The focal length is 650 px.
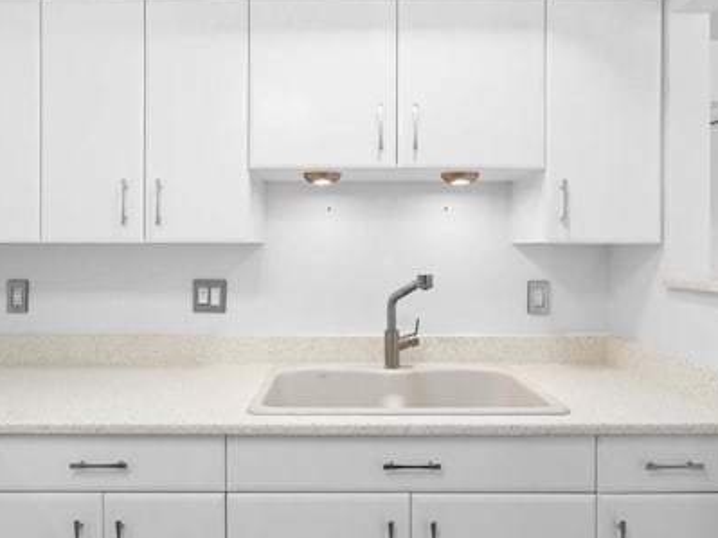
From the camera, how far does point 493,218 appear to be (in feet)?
7.56

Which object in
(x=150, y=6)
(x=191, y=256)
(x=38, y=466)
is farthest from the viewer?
(x=191, y=256)

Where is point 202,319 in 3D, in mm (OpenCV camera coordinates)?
(-550, 176, 2276)

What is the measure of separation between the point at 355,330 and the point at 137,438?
916 mm

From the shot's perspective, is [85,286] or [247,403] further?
[85,286]

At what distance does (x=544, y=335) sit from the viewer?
7.58 ft

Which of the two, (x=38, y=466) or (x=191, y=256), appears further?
(x=191, y=256)

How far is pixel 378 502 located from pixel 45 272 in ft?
4.66

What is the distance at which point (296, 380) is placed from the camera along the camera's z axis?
216 centimetres

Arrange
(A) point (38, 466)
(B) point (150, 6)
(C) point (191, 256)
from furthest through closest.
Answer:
(C) point (191, 256) > (B) point (150, 6) > (A) point (38, 466)

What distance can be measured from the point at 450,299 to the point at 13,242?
1.43 m

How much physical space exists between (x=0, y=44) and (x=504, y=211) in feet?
5.60

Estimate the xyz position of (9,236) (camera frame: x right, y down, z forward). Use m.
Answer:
(-1.06, -0.10, 1.94)

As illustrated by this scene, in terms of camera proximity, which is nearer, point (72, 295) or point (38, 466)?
point (38, 466)

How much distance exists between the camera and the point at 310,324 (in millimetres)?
2296

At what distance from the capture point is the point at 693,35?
6.36 feet

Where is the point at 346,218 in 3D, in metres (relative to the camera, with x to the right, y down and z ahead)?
(-0.05, -0.18, 2.29)

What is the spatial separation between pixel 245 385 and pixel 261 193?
0.64m

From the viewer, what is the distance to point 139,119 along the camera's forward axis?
6.32 feet

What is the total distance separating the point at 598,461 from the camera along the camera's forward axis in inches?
63.2

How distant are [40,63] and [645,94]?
1820 millimetres

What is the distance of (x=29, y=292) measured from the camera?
7.35ft

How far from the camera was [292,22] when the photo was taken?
6.29 feet
